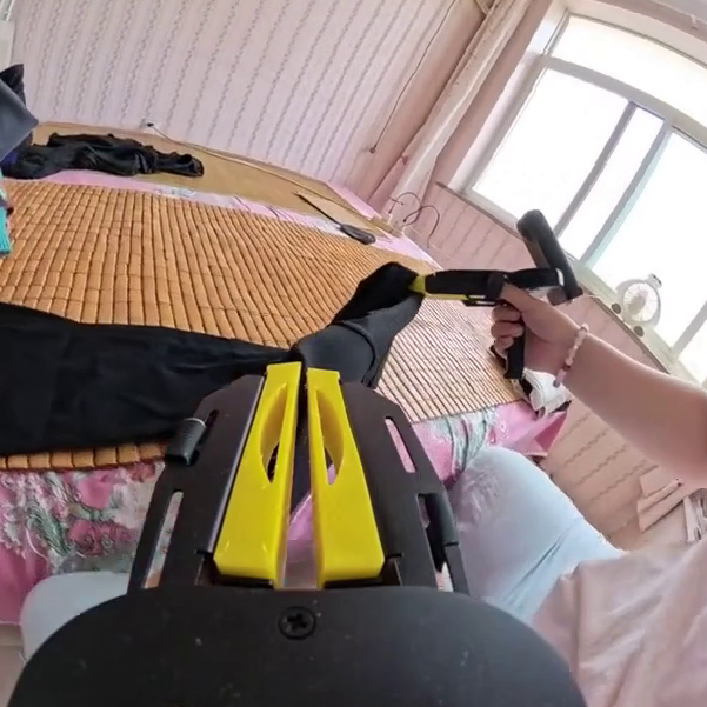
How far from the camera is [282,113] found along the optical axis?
1937 millimetres

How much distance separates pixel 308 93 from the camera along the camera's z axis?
6.275 ft

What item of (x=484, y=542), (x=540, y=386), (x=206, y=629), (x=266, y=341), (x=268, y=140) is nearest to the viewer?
(x=206, y=629)

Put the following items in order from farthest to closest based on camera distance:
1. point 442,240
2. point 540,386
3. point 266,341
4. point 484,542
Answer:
1. point 442,240
2. point 540,386
3. point 266,341
4. point 484,542

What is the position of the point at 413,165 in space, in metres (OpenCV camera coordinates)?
(0.526, -1.539, 2.480)

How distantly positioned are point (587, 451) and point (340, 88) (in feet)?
9.82

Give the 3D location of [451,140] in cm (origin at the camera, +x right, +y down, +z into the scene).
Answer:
(86.0, -176.8, 241.4)

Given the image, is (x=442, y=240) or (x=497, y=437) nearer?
(x=497, y=437)

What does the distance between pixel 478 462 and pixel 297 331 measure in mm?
474

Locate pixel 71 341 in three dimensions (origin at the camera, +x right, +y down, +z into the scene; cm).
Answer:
(-39.6, -2.0, 35.9)

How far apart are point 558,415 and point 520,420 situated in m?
0.49

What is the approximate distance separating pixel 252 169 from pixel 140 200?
1.11 metres

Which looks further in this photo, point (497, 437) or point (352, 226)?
point (352, 226)

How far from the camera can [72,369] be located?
33.7 centimetres

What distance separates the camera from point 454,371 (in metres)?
0.92

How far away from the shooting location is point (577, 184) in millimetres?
1913

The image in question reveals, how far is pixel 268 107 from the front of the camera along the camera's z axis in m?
1.86

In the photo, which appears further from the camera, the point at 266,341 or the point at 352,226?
the point at 352,226

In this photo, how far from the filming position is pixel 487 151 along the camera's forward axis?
236.7 cm

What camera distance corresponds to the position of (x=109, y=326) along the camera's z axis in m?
0.42

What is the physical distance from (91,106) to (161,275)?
1.84 meters

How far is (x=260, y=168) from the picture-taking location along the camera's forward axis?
1796 millimetres

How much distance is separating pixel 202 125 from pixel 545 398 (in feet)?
7.85
